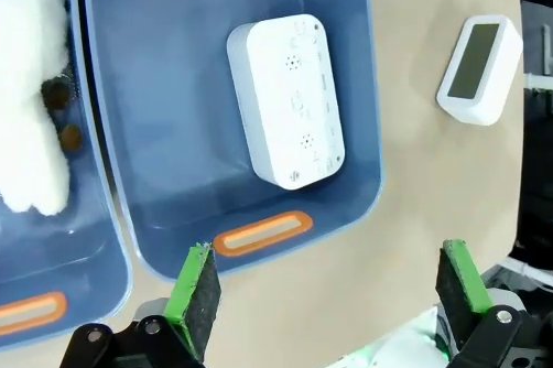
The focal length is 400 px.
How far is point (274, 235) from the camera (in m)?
0.304
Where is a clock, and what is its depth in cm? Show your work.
Pixel: (291, 103)
Edge pixels: (271, 19), (305, 185)
Size in pixels = sqrt((305 - 271)^2 + (185 - 19)^2) = 169 px
Real size ≈ 13.7 cm
Depth = focal length * real size / size in pixels = 400 * 13.7 / 169 = 32.4 cm
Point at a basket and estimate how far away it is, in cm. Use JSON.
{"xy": [340, 9], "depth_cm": 31.7}
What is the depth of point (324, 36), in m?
0.320
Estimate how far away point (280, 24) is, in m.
0.296
